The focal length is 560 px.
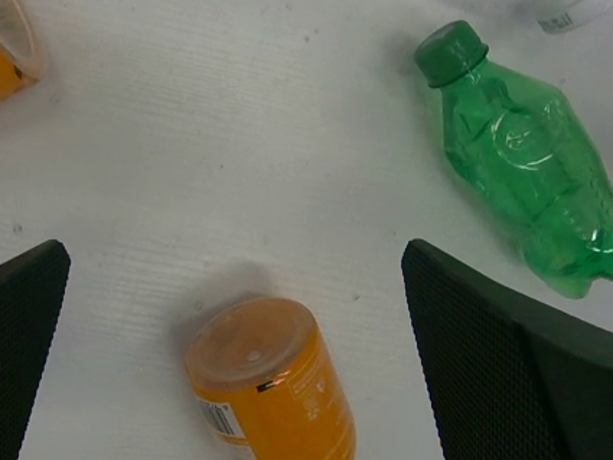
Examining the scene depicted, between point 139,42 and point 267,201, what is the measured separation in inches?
3.84

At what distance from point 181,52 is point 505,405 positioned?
0.706ft

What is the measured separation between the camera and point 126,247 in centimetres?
26.0

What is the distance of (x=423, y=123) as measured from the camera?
0.31m

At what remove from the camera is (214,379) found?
234mm

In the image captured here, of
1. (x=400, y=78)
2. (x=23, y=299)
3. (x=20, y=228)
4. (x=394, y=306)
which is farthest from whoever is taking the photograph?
(x=394, y=306)

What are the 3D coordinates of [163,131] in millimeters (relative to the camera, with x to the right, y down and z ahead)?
(-67, -46, 258)

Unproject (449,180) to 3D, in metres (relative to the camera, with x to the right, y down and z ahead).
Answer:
(0.079, -0.028, 0.319)

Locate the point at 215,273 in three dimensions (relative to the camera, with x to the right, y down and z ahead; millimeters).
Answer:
(-45, 21, 278)

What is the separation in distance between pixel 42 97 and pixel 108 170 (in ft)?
0.14

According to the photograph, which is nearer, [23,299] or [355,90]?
[23,299]

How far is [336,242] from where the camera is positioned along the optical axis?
0.982 ft

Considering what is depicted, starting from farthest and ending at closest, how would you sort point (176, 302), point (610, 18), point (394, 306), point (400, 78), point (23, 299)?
point (610, 18) → point (394, 306) → point (400, 78) → point (176, 302) → point (23, 299)

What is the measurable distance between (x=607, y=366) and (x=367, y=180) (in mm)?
231

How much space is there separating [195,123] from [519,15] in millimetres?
195

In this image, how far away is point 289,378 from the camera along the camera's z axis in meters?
0.23

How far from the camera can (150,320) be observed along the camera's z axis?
0.886 ft

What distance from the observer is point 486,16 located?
0.31 metres

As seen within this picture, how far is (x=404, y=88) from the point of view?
29.9 centimetres

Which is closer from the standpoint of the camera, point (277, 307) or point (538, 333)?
point (538, 333)

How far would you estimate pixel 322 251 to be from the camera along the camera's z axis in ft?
0.98

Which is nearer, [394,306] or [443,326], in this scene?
[443,326]

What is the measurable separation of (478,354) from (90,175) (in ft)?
0.65
